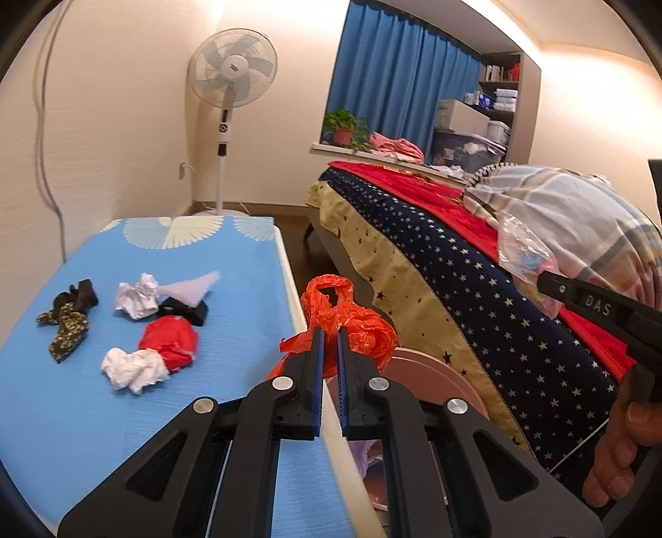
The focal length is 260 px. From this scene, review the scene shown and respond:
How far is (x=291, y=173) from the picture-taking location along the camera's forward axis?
5.038 ft

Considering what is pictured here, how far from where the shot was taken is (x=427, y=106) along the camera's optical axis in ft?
6.672

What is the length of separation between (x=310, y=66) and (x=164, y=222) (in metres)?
1.340

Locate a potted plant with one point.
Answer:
(344, 128)

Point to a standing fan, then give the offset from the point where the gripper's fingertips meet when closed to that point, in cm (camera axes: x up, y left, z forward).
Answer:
[229, 82], offset (92.7, 48.7, 76.9)

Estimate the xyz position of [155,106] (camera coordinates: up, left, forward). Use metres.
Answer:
(0.574, 0.616, 0.592)

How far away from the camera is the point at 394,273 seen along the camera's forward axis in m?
0.522

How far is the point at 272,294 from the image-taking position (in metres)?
0.361

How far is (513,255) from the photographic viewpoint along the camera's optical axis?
0.155 m

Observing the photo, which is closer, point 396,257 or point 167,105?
point 396,257

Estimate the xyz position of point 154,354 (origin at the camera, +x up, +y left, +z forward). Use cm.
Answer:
(-8.1, 17.1, 19.4)

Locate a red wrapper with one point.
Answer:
(172, 341)

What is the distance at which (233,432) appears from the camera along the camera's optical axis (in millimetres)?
62

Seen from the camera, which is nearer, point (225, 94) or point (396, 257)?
point (396, 257)

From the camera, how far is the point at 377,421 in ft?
0.209

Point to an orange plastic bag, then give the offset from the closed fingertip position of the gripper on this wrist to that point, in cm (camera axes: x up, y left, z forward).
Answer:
(351,321), offset (0.8, -1.1, 0.0)

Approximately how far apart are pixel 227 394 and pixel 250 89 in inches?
51.43

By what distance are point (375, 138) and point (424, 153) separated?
0.721m

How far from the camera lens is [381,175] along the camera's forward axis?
84.6cm

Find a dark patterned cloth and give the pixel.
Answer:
[68,323]

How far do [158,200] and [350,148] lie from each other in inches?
48.08

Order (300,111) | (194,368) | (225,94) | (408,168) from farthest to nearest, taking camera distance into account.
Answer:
(408,168)
(300,111)
(225,94)
(194,368)

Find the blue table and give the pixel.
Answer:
(62,413)
